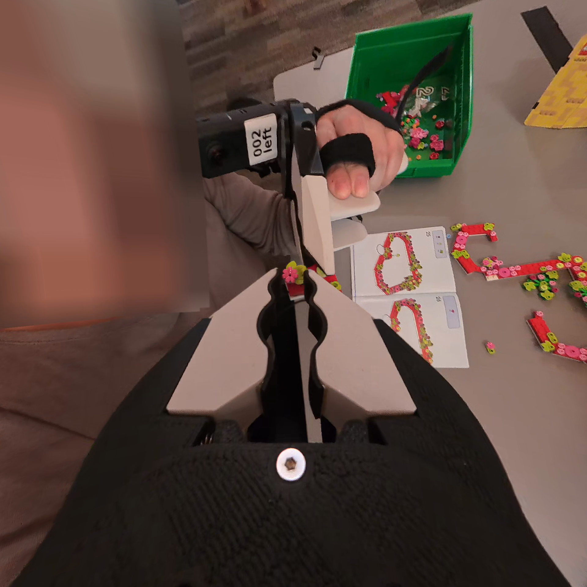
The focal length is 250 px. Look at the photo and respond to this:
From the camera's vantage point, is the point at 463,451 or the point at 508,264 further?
the point at 508,264

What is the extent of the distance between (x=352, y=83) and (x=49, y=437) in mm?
708

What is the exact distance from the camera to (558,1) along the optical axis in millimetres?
533

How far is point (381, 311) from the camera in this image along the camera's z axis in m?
0.434

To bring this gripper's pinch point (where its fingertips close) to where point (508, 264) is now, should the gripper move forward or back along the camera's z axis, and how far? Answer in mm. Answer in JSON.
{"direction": "forward", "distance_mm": 255}

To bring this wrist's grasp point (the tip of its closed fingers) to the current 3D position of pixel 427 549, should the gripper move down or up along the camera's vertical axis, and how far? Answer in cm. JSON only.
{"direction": "down", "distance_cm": 5.5}

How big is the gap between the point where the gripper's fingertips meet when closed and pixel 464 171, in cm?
50.9

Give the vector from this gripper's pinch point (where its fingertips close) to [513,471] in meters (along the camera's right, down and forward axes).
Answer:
(0.299, 0.255, 0.181)

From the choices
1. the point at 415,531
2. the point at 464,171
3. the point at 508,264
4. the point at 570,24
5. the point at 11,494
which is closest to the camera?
the point at 415,531

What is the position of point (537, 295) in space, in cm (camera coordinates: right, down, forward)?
(38.3, 0.3, 38.6)

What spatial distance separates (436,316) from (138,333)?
427mm

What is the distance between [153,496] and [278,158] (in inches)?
10.39

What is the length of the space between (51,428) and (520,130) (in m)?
0.803

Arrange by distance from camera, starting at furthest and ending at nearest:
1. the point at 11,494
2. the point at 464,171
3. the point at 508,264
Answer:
the point at 464,171 > the point at 508,264 > the point at 11,494

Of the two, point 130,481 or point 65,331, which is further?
point 65,331

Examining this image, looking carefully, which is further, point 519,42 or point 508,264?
point 519,42

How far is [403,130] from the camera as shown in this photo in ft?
1.713

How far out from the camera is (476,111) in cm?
50.4

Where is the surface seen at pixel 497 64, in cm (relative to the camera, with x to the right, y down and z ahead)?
(43.5, -48.7, 52.4)

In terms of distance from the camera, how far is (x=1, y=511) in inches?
6.51

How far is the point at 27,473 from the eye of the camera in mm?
181

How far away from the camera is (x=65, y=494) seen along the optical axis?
0.193m

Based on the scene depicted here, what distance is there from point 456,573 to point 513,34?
908 mm

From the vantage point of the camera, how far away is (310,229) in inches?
6.02

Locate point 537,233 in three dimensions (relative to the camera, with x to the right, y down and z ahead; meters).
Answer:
(0.408, -0.100, 0.411)

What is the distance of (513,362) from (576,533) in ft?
0.672

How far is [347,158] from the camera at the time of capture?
16.4 cm
